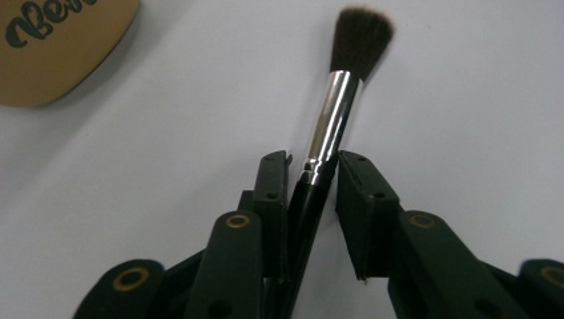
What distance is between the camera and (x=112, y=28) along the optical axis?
0.370ft

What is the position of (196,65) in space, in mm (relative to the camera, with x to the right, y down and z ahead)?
(-37, -40, 123)

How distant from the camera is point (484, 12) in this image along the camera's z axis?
129mm

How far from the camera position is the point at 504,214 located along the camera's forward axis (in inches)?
4.26

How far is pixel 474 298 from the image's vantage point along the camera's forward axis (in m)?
0.05

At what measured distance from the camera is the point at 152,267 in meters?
0.06

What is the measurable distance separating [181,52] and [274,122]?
0.05 m

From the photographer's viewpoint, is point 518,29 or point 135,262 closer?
point 135,262

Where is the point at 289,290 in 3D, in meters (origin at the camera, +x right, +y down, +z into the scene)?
(0.002, 0.039, 0.086)

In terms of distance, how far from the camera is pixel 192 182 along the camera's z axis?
11.2 cm

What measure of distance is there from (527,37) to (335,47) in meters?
0.09

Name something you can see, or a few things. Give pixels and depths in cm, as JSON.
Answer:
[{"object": "makeup brush", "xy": [333, 125], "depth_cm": 9.4}]

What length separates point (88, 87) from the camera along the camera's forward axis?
0.12 m

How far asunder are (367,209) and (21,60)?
118 mm

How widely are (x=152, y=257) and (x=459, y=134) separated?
5.03 inches

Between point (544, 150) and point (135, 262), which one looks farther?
point (544, 150)

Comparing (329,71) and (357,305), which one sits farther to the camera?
(329,71)

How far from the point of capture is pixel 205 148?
11.5cm
